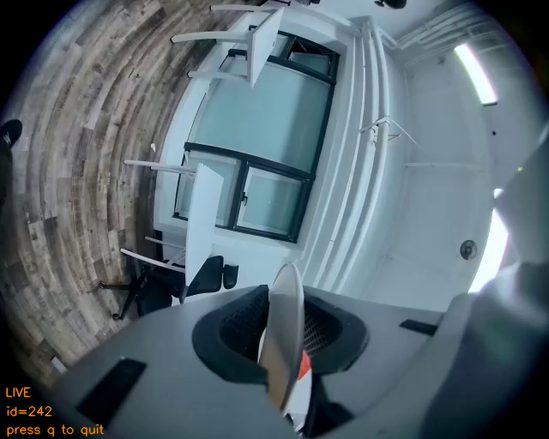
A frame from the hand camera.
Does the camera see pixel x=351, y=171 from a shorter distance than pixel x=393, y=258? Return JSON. {"result": true}
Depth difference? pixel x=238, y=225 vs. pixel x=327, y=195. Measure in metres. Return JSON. {"result_m": 0.24}
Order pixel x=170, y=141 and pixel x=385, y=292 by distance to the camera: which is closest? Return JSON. {"result": "pixel x=170, y=141"}
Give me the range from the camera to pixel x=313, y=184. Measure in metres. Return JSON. {"result_m": 1.63}
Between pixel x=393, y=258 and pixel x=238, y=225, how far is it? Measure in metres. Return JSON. {"result_m": 2.40}
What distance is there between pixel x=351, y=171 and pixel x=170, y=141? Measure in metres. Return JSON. {"result_m": 2.01}
